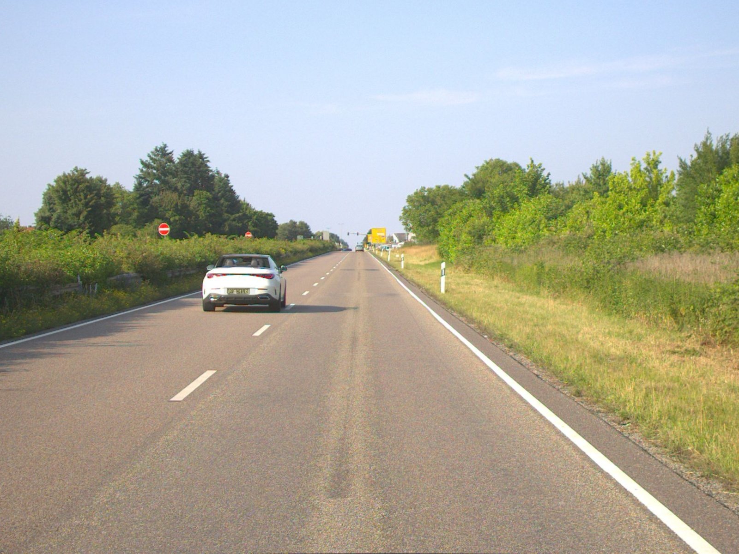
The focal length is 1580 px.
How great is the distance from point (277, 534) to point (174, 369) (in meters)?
11.5

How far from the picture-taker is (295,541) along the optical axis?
833 centimetres

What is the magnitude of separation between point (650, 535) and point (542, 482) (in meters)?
1.97

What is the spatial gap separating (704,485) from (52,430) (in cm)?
551

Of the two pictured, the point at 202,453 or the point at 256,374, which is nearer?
the point at 202,453

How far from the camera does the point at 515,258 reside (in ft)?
252

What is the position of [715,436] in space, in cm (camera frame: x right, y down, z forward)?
(273, 125, 1248)

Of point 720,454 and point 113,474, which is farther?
point 720,454

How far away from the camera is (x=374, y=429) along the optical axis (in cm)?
1362

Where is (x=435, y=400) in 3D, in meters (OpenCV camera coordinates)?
(0.68, 1.25, 16.16)

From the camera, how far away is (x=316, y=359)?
71.9 feet

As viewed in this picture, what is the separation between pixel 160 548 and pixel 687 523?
297 cm

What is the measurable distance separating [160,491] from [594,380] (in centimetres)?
921

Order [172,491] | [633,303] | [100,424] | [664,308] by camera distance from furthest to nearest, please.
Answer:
1. [633,303]
2. [664,308]
3. [100,424]
4. [172,491]

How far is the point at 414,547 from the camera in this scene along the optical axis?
8276mm

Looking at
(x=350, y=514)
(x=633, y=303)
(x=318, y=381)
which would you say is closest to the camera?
(x=350, y=514)

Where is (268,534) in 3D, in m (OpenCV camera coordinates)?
(-0.55, 1.39, 8.59)

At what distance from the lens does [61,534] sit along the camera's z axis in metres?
8.53

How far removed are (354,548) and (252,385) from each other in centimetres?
965

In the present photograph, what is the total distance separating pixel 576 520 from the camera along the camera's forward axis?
9048 millimetres

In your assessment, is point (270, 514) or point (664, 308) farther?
point (664, 308)

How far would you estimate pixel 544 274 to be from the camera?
62.7 metres

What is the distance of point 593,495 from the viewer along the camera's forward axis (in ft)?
32.6
